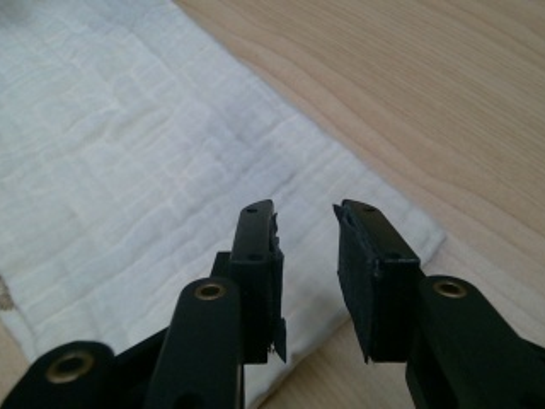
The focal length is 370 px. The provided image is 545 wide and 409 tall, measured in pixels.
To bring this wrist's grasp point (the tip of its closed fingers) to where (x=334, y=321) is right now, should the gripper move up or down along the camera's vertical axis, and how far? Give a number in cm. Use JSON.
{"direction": "down", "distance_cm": 3.5}

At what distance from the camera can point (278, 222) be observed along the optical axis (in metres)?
0.151

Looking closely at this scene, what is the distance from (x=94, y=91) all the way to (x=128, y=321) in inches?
4.91

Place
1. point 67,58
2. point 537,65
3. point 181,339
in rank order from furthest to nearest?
point 67,58
point 537,65
point 181,339

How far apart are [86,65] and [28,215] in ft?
0.306

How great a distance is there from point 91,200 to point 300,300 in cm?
10.0

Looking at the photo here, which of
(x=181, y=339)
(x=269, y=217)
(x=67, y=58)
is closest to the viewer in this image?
(x=181, y=339)

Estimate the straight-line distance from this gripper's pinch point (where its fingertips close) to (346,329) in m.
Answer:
0.044

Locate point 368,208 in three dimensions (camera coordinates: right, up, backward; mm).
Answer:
(24, -1, -93)

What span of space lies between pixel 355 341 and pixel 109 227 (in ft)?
0.350

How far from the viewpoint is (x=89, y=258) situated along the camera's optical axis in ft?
0.487

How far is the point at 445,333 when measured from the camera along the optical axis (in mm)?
57

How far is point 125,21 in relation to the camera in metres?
0.222

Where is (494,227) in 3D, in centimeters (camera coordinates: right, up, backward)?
(8.7, -0.9, -14.4)

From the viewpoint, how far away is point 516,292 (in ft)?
0.433

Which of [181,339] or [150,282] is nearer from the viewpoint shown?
[181,339]

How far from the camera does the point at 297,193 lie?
15.7 cm

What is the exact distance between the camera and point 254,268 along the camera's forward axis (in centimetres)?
7.2

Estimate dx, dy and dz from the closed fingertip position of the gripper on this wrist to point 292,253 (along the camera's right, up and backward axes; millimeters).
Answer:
(-2, -12, -32)

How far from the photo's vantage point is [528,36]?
0.637ft

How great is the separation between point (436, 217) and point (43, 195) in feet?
0.554

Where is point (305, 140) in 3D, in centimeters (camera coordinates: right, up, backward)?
(1.5, 2.9, -17.0)

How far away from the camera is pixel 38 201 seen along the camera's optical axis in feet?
0.535

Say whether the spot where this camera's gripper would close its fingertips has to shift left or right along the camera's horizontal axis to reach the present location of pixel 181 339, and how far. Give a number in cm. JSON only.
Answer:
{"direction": "left", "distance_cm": 2.4}

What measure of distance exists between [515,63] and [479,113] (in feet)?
0.136

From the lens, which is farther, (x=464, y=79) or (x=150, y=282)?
(x=464, y=79)

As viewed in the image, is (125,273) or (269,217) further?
(125,273)
